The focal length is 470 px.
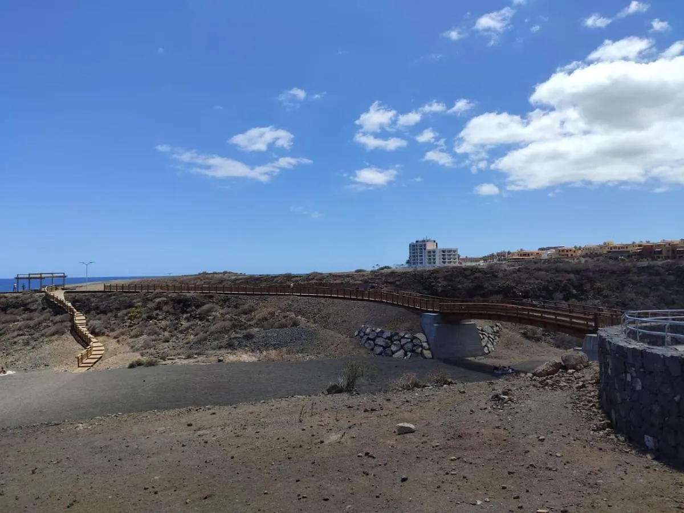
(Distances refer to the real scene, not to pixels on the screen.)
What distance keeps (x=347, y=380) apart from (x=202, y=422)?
20.1ft

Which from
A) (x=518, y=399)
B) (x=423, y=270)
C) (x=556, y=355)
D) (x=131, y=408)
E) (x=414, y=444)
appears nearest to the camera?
(x=414, y=444)

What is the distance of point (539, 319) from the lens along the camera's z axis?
91.9ft

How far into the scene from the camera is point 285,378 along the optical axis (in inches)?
961

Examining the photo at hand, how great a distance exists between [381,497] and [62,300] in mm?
46322

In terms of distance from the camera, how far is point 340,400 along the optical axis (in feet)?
49.4

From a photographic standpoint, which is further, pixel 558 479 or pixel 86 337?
pixel 86 337

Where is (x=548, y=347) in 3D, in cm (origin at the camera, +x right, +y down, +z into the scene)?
(1565, 695, 3588)

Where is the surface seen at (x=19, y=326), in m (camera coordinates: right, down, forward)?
(-28.05, 6.08, 41.09)

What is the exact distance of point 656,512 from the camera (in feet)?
20.1

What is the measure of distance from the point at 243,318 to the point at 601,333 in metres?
33.5

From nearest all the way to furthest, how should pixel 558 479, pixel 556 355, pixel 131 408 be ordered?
1. pixel 558 479
2. pixel 131 408
3. pixel 556 355

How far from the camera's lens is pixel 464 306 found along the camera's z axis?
3391cm

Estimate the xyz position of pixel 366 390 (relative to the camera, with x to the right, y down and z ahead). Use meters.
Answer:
(1.01, 5.57, 19.61)

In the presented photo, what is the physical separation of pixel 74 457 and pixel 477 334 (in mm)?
28627

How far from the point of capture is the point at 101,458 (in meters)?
10.9

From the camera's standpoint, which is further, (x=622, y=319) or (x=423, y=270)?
(x=423, y=270)

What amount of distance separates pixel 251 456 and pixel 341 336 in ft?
85.0

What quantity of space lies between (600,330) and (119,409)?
1669 centimetres

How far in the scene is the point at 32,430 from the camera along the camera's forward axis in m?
14.7

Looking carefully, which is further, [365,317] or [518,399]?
[365,317]

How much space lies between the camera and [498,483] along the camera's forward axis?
746 cm

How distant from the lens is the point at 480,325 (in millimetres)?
37156
